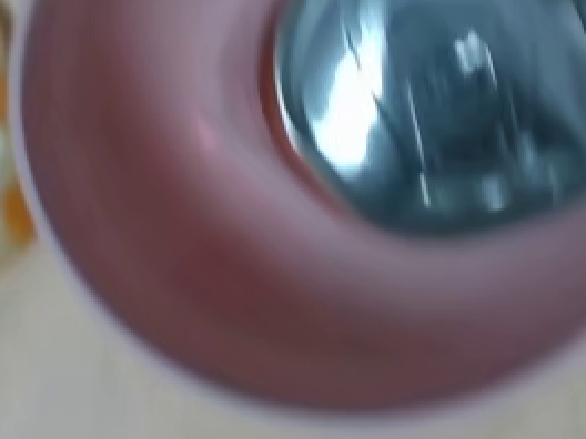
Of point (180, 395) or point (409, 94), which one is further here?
point (180, 395)

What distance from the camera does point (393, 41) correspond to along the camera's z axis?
0.646 ft

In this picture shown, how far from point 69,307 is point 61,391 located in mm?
23

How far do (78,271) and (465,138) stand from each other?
0.113m

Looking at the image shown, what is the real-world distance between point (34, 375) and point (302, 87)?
0.596ft

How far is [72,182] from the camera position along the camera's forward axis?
300 mm

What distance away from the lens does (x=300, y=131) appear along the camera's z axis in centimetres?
20.4

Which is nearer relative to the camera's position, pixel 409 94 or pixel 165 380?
pixel 409 94

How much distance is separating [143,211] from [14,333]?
0.058 meters

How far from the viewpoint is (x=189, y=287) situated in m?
0.326

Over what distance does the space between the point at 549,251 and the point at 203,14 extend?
0.104 metres

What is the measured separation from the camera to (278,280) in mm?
348

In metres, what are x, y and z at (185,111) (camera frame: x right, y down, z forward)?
(-0.028, -0.028, 0.345)

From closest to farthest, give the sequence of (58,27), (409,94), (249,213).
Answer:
(409,94) → (58,27) → (249,213)

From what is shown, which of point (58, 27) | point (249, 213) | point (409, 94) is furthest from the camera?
point (249, 213)

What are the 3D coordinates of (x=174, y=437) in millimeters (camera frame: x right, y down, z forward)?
(-32, 58, 362)

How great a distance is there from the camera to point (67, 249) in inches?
11.26

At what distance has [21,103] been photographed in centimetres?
28.1

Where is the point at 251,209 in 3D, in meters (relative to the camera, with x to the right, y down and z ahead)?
(-0.011, -0.003, 0.351)

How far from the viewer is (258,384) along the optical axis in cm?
30.2

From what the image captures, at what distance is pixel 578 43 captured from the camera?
20.0 cm

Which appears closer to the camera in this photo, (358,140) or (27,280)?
(358,140)

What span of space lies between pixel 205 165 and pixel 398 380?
0.076m
